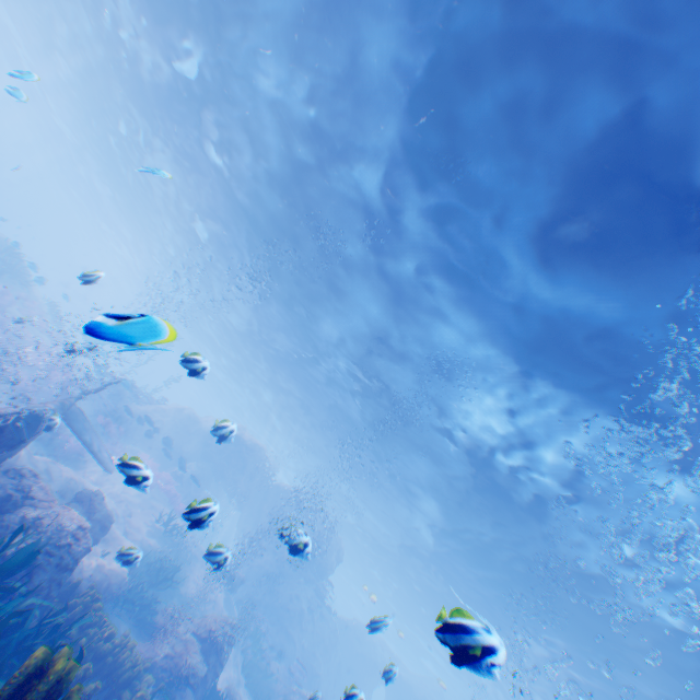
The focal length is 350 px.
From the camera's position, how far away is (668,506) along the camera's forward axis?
9930mm

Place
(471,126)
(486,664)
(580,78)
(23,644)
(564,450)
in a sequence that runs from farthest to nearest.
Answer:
1. (564,450)
2. (471,126)
3. (580,78)
4. (23,644)
5. (486,664)

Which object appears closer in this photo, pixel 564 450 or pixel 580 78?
pixel 580 78

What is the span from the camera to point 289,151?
13727mm

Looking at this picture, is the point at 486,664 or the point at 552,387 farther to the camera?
the point at 552,387

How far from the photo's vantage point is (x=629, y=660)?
48.3ft

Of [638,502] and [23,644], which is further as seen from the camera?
[638,502]

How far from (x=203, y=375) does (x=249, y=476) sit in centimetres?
2257

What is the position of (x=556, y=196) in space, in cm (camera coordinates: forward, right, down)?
(802, 472, -352)

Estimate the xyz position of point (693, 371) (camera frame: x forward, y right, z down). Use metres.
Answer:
(7.84, 7.71, 0.48)

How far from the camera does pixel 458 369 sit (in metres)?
13.2

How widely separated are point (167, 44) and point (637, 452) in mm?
24134

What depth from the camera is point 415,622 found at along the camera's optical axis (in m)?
37.8

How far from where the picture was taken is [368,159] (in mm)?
11234

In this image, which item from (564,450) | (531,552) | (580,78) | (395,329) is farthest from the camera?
(531,552)

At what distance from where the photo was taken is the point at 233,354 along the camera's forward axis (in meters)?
35.0

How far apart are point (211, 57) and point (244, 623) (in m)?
27.7

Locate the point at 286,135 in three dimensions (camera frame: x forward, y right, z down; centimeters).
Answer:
(1338, -245, -822)

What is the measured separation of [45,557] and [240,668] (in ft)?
46.7

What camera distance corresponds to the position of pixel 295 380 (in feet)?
85.5

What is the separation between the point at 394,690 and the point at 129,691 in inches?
1424

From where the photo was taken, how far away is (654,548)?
36.1 ft

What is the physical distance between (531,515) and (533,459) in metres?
3.43
